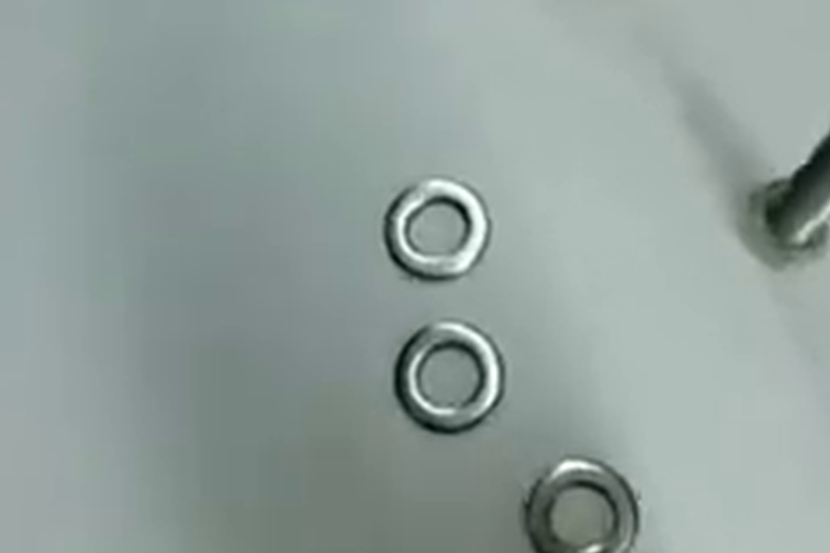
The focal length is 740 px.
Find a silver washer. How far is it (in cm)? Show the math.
Position in the image: (436, 194)
Opposite edges: (386, 229), (488, 229)
Apparent size = 488 − 386 = 102 px
Physical size ≈ 1.9 cm
Distance = focal length × physical size / apparent size = 740 × 1.9 / 102 = 13.8 cm
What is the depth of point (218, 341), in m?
0.132
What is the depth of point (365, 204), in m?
0.135
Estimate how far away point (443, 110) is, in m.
0.138
